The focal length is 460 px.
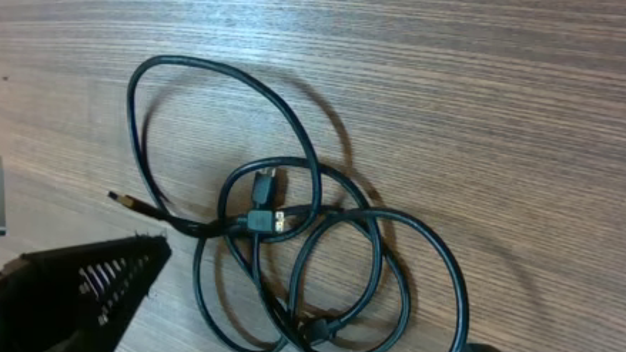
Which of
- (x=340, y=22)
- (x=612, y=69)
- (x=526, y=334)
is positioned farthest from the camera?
(x=340, y=22)

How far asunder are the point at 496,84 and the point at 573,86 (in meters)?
0.034

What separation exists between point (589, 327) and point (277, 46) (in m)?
0.233

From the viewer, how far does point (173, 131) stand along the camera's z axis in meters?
0.338

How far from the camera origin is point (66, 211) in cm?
40.3

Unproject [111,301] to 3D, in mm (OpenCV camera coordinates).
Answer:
(-115, 72, 253)

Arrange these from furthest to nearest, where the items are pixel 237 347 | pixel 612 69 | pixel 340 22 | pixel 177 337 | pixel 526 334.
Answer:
1. pixel 177 337
2. pixel 237 347
3. pixel 340 22
4. pixel 526 334
5. pixel 612 69

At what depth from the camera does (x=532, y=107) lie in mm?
239

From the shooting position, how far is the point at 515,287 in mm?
252

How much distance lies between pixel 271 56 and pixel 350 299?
16.3 cm

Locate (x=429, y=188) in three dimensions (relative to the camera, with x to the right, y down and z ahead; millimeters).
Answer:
(65, 7, 265)

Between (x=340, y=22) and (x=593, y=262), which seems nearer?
(x=593, y=262)

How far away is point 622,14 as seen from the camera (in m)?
0.220

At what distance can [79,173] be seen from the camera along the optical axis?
1.278 ft

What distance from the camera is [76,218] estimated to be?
39.8cm

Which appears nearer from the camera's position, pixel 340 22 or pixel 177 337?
pixel 340 22

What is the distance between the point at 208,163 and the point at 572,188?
22.3cm

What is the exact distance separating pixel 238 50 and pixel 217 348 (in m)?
0.221

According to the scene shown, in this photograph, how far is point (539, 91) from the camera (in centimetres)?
23.7

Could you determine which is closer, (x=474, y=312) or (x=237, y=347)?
(x=474, y=312)

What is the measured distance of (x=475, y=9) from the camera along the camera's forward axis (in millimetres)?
245

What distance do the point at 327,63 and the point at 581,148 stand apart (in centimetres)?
14.1

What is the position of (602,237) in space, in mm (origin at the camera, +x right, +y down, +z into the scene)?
(140, 30, 233)
